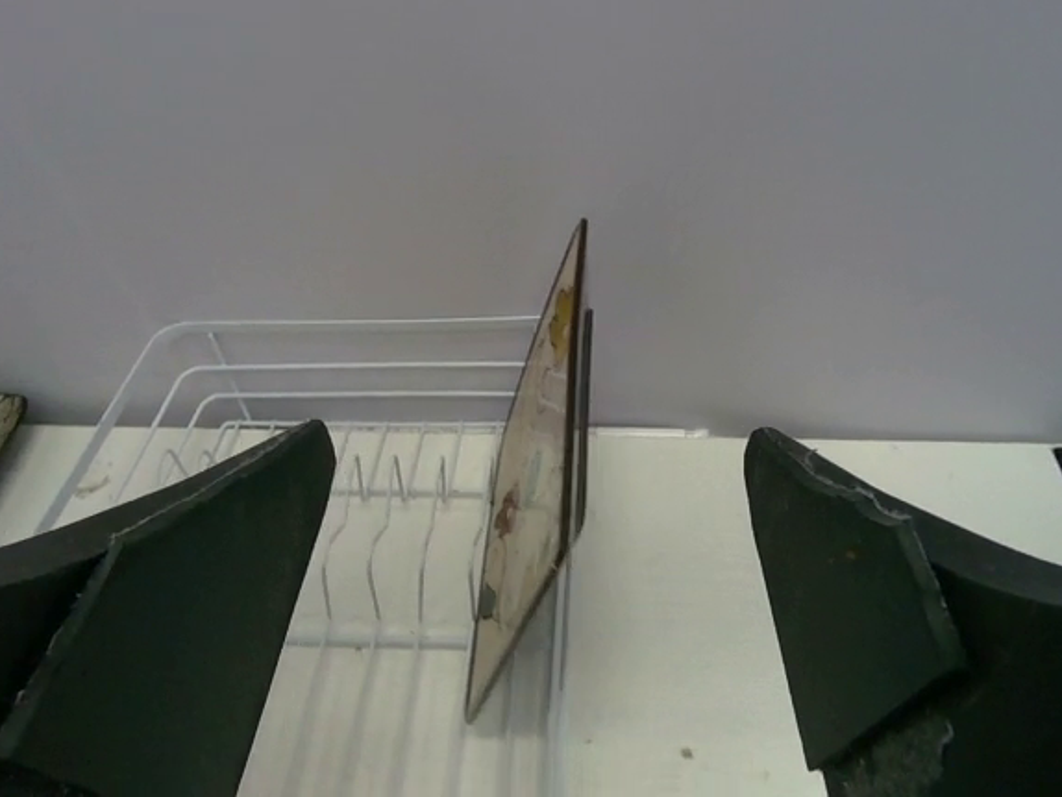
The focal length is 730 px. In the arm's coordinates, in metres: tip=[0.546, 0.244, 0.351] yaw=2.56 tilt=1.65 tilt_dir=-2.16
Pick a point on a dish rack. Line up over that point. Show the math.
Dish rack: pixel (363, 718)
Where the gripper would land: below the picture
Offset right in the picture ~ -0.137 m
Offset up in the picture ~ 0.050 m
Picture right, in the arm's axes = (cos(yaw), sin(yaw)) = (cos(2.56), sin(2.56)) = (-0.836, 0.549)
Picture up, in the arm's axes = (-sin(yaw), cos(yaw)) = (-0.549, -0.836)
Move = offset right * picture right + offset up * picture up = -0.137 * (-0.836, 0.549) + 0.050 * (-0.549, -0.836) = (0.087, -0.117) m
Goal = tip + move = (0.546, 0.244) + (0.087, -0.117) = (0.633, 0.127) m
Length of the move = sqrt(0.087**2 + (-0.117)**2) = 0.146 m
Lined up before moving (within 0.02 m)? 0.146 >= 0.02, so no
